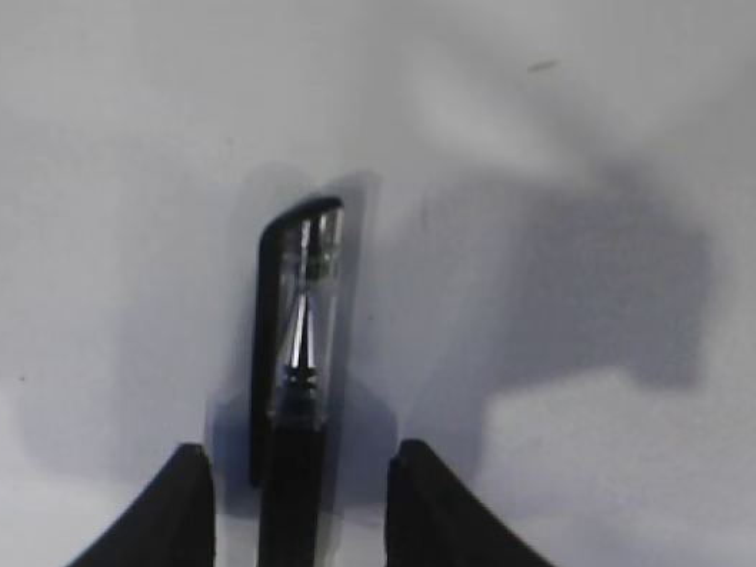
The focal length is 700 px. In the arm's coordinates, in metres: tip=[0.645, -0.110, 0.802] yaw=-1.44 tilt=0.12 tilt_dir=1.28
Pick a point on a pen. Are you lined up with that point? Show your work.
Pen: pixel (295, 430)
Going straight down, the gripper lands at: (294, 462)
Gap right in the picture ≈ 0.001 m
Gap up in the picture ≈ 0.007 m
Picture right, in the arm's axes = (cos(yaw), sin(yaw)) = (cos(-1.44), sin(-1.44)) = (0.130, -0.991)
Picture up, in the arm's axes = (-sin(yaw), cos(yaw)) = (0.991, 0.130)
Move = gap right × picture right + gap up × picture up = 0.001 × (0.130, -0.991) + 0.007 × (0.991, 0.130) = (0.007, 0.000) m
Target = tip + move = (0.645, -0.110) + (0.007, 0.000) = (0.652, -0.110) m
Distance to move = √(0.007² + 0.000²) = 0.007 m
Lined up (within 0.02 m)? 0.007 < 0.02, so yes
